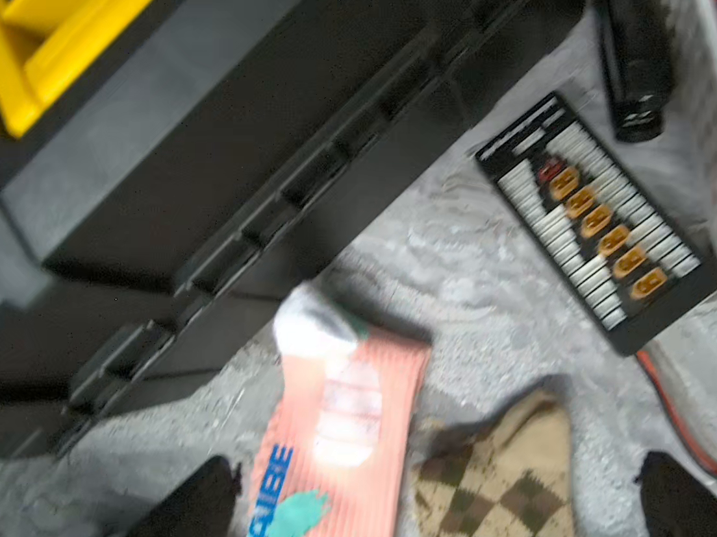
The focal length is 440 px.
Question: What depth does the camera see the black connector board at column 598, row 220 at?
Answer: Approximately 0.227 m

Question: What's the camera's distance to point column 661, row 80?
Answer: Approximately 0.201 m

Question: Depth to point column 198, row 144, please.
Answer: Approximately 0.177 m

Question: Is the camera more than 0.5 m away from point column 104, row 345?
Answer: No

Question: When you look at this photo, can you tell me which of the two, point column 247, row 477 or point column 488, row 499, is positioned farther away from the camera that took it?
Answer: Point column 247, row 477

